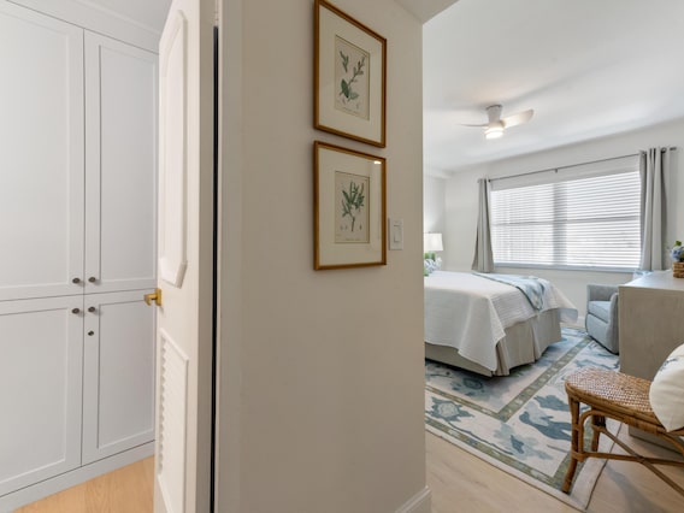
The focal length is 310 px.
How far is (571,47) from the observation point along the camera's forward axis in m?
2.14

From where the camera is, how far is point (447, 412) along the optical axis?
2.15m

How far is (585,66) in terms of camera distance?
93.4 inches

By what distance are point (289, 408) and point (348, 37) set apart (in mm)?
1221

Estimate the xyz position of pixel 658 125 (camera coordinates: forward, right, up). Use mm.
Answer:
(3563, 3718, 1534)

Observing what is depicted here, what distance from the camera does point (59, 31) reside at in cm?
147

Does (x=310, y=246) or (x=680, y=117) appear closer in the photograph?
(x=310, y=246)

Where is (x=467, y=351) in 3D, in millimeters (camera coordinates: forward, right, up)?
(2527, 1044, -782)

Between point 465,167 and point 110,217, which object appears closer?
point 110,217

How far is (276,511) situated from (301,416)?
27 cm

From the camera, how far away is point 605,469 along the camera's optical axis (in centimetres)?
160

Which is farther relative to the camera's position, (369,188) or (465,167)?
(465,167)

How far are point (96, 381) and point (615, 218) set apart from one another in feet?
18.1

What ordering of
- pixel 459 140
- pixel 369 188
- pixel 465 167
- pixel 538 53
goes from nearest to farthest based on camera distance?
pixel 369 188 → pixel 538 53 → pixel 459 140 → pixel 465 167

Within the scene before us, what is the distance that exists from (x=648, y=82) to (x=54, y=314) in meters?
4.50

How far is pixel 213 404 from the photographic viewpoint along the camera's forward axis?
2.67ft

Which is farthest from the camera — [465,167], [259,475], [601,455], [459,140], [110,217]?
[465,167]

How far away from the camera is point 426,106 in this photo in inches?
121

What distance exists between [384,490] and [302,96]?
57.2 inches

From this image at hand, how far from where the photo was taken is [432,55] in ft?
7.46

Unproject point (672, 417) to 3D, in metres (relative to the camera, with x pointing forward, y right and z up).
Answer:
(1.07, 1.17, -0.57)

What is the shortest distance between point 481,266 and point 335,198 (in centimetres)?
488

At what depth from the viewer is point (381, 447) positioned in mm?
1181
